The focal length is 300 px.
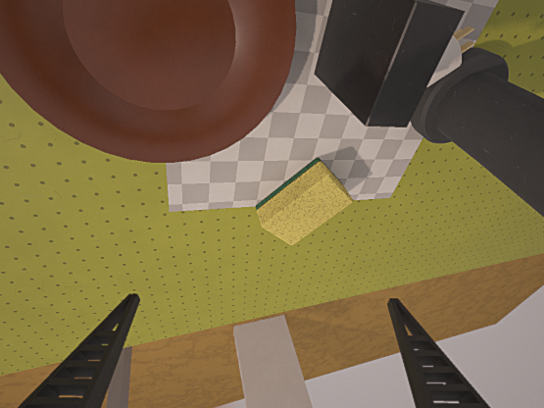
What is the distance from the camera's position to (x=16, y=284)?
1.020ft

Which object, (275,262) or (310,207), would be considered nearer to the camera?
(310,207)

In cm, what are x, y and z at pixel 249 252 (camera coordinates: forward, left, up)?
(37.7, 2.8, -6.1)

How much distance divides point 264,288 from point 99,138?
0.310 meters

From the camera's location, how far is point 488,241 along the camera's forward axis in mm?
546

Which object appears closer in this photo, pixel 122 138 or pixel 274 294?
pixel 122 138

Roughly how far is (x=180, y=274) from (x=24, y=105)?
0.765ft

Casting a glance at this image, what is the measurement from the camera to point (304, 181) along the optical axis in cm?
29.2

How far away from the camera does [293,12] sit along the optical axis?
0.187 metres

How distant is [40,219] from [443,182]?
44.5 centimetres

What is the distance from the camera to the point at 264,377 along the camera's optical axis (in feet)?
7.358

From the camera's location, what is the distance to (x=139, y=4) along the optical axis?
0.575 feet

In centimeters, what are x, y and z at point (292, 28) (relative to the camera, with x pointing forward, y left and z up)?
(19.4, -1.4, 11.6)

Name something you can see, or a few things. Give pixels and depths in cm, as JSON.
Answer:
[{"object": "sponge", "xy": [303, 202], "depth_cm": 29.2}, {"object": "box", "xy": [382, 50], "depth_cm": 15.8}, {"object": "plate", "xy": [139, 45], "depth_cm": 19.0}]

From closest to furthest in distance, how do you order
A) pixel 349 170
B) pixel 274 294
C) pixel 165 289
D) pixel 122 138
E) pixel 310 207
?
pixel 122 138
pixel 310 207
pixel 349 170
pixel 165 289
pixel 274 294

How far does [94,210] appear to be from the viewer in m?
0.273

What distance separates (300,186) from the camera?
0.292m

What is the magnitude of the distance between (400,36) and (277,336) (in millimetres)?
2591
